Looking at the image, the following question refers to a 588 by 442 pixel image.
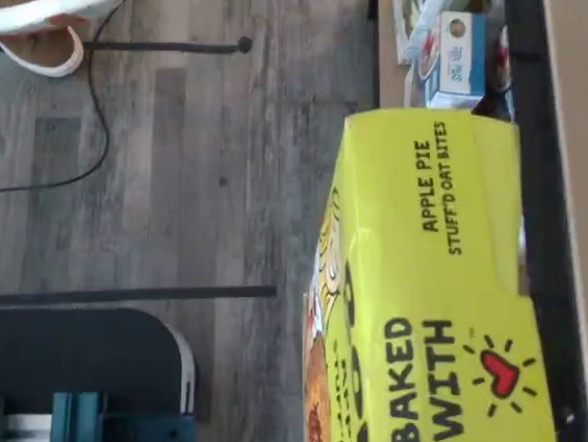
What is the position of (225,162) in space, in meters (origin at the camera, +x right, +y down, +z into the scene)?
(-0.123, -0.105, 1.129)

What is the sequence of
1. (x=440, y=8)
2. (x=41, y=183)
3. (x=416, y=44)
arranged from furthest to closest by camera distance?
(x=41, y=183) → (x=416, y=44) → (x=440, y=8)

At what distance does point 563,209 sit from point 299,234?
2.485 feet

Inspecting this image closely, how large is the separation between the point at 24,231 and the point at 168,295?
0.273 metres

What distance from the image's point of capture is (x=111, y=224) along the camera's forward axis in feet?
3.577

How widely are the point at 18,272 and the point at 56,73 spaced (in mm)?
366

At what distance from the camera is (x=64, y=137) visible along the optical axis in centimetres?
114.0

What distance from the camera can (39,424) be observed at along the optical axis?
656mm

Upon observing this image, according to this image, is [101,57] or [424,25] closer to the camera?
[424,25]

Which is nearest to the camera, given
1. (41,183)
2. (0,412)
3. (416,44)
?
(0,412)

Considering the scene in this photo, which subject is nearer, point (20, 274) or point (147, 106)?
point (20, 274)

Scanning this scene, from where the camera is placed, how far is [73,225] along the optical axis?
108.9 centimetres

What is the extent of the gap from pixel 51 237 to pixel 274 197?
0.389 metres

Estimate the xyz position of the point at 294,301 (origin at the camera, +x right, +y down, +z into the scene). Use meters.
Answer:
(0.000, 0.137, 1.056)

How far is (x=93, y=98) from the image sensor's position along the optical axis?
116.6cm

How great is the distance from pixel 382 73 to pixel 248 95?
24.8 centimetres

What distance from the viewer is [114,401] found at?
675 millimetres

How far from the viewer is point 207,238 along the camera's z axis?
108.6 centimetres

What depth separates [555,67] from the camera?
367 mm

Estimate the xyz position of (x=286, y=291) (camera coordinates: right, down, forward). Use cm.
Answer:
(-1.2, 11.9, 106.1)

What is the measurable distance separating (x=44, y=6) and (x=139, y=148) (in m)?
0.270

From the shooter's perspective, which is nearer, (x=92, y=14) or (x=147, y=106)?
(x=92, y=14)

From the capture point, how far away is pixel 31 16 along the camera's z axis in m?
1.044
